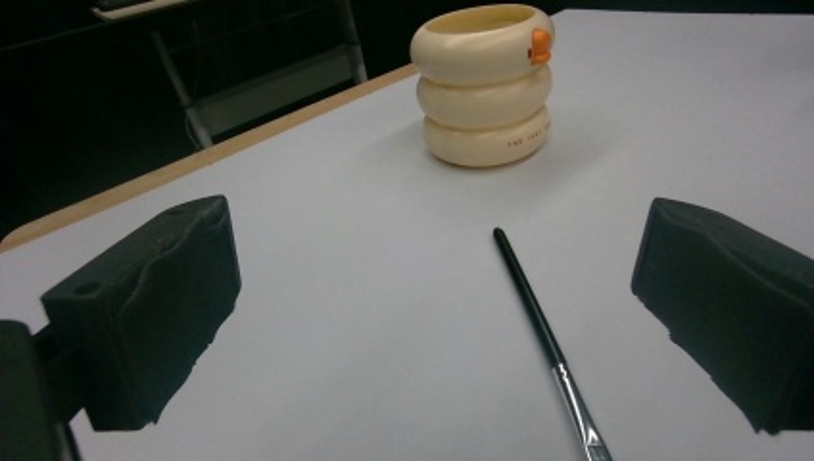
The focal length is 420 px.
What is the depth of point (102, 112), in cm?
143.1
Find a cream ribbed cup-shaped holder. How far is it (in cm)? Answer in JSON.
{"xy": [482, 47], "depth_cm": 27.1}
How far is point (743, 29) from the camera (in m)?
0.504
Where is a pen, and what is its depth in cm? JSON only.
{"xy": [586, 433], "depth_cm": 16.2}
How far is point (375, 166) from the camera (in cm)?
36.5
